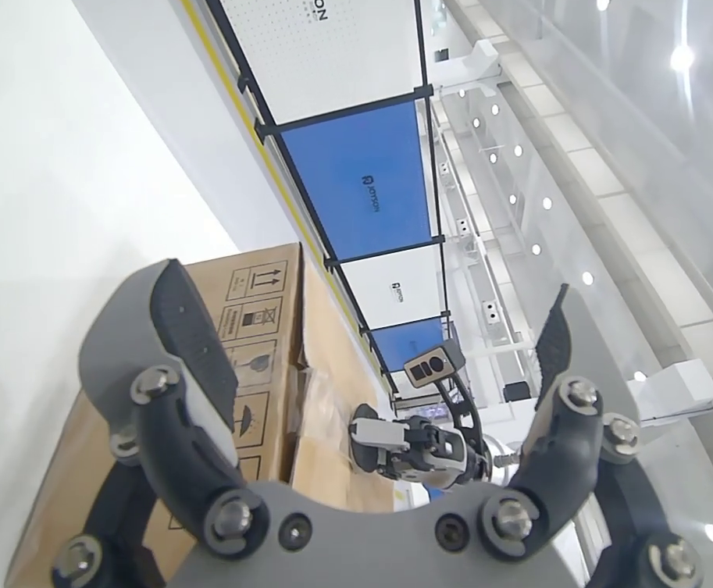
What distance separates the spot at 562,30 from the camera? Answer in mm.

The depth is 7494 millimeters.

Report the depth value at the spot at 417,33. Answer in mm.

The spot at 417,33 sits about 1975 millimeters away.

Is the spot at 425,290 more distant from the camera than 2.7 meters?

Yep

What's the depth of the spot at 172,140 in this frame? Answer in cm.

It's 149.6 centimeters away.

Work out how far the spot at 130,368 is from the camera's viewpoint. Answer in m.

Roughly 0.075 meters from the viewpoint.

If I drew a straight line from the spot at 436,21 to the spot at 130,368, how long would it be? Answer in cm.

About 1038.0 centimeters.

